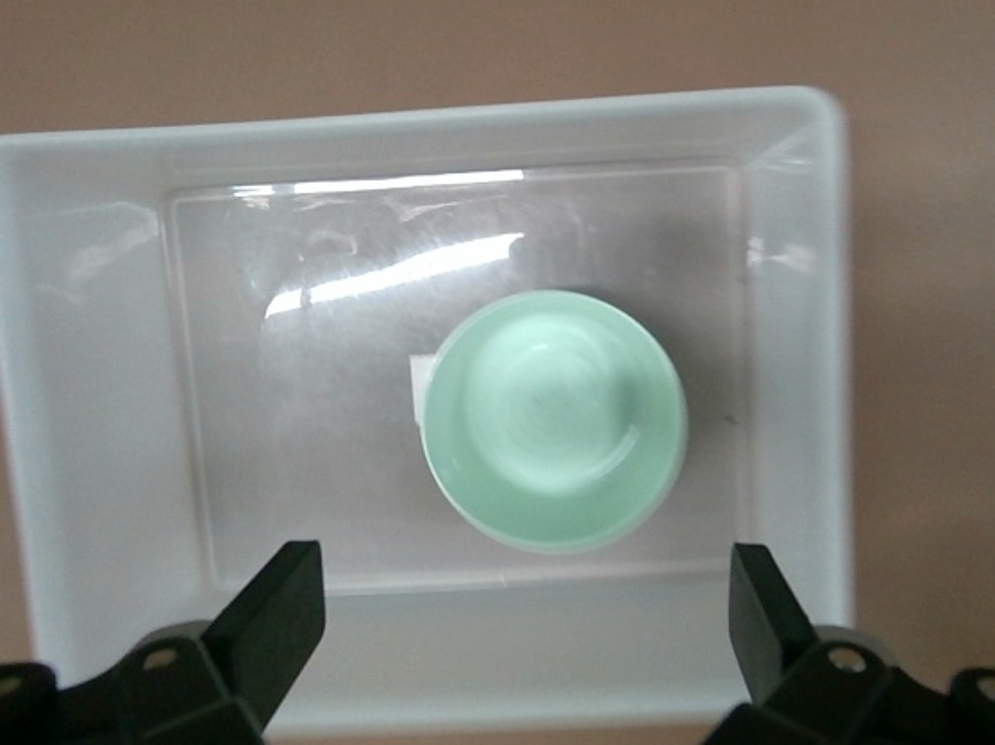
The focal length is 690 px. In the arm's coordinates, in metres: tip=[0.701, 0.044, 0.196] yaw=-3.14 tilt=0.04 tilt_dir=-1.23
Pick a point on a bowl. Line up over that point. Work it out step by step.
Bowl: at (554, 415)
Spot straight below the gripper: (555, 424)
Gap right in the image: about 0.000 m
Gap up in the image: about 0.005 m
Image right, in the arm's axes = (cos(yaw), sin(yaw)) = (cos(-3.14), sin(-3.14)) = (-1.000, -0.002)
Image up, in the arm's axes = (-sin(yaw), cos(yaw)) = (0.002, -1.000)
Move = gap right * image right + gap up * image up = 0.000 * (-1.000, -0.002) + 0.005 * (0.002, -1.000) = (0.000, -0.005) m
Target = tip + move = (0.701, 0.044) + (0.000, -0.005) = (0.701, 0.039) m
Length of the move = sqrt(0.000^2 + (-0.005)^2) = 0.005 m
Already lined up (within 0.02 m)? 0.005 < 0.02, so yes
